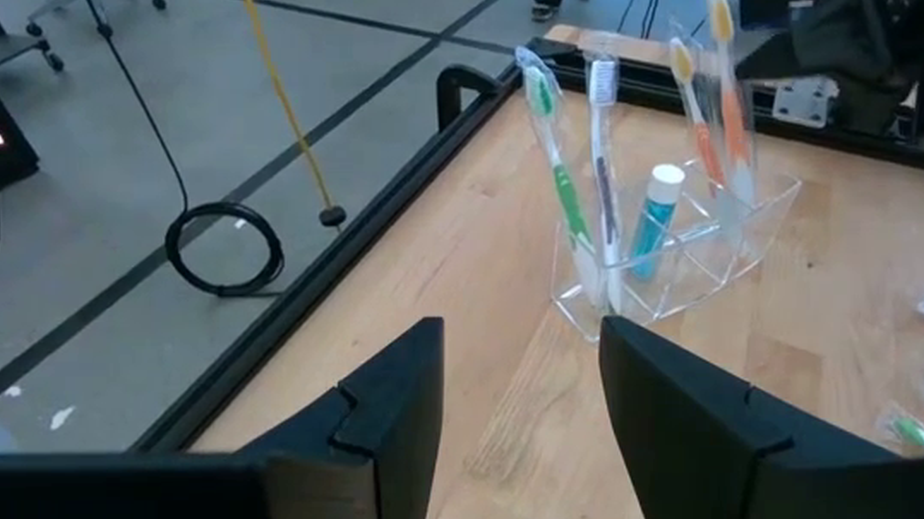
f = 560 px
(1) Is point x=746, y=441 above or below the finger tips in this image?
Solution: Point x=746, y=441 appears below the finger tips in the image.
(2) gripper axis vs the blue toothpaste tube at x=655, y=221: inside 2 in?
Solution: no
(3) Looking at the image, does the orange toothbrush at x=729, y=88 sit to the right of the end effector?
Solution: yes
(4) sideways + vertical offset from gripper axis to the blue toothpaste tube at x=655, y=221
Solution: Shift 117 mm right and 62 mm down.
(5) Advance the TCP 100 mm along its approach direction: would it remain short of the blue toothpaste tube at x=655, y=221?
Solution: yes
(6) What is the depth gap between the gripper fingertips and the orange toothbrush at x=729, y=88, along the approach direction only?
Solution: 278 mm ahead.
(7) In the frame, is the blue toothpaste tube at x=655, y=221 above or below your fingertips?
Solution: In the frame, the blue toothpaste tube at x=655, y=221 is above the fingertips.
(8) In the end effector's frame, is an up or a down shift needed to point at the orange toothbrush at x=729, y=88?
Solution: Go up.
